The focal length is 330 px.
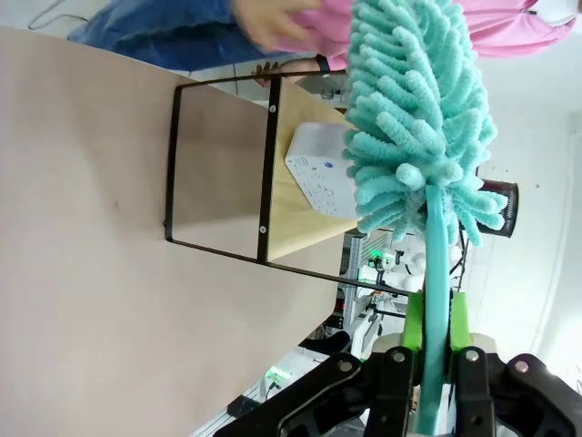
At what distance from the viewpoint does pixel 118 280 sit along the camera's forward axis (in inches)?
14.94

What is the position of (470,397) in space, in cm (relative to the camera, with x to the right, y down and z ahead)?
(5.0, 4.6, 7.7)

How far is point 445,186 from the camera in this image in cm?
13.8

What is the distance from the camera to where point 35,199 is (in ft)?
0.793

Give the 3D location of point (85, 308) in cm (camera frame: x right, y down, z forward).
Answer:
(-24.8, 8.4, 32.1)

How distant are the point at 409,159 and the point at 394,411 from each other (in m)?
0.106

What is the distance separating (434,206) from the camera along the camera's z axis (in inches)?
5.26

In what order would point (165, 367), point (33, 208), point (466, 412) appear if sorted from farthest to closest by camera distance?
point (165, 367) > point (33, 208) > point (466, 412)

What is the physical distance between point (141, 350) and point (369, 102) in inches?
18.10

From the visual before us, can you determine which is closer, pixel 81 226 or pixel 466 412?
pixel 466 412

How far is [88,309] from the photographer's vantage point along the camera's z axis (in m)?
0.327

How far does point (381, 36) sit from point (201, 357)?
0.628 meters

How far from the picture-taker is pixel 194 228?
0.539 m

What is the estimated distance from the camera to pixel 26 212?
234mm

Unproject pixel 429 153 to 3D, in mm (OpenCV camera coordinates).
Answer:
(59, -37, 136)

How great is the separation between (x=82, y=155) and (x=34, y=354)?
21.9 cm

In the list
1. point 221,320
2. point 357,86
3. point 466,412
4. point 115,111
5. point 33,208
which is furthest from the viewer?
point 221,320

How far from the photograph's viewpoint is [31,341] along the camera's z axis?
0.241 meters

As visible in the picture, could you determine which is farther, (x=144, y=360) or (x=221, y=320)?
(x=221, y=320)

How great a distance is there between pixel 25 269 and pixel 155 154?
243 millimetres

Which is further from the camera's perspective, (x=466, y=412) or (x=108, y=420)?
(x=108, y=420)

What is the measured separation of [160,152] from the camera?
434 mm

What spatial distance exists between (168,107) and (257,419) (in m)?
0.459
